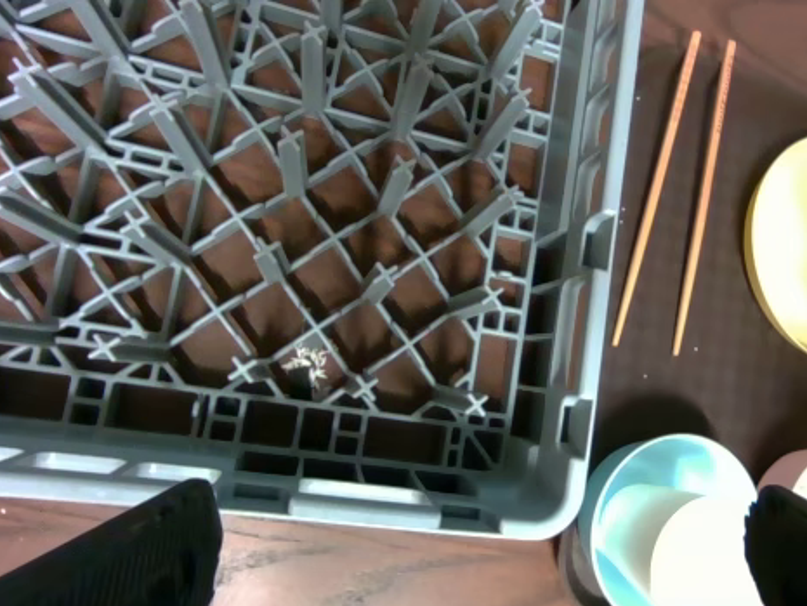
(1) Which direction and how far sideways to align the fingertips with the grey dish rack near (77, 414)? Round it. Reply in plain English.
Solution: Approximately 21 cm left.
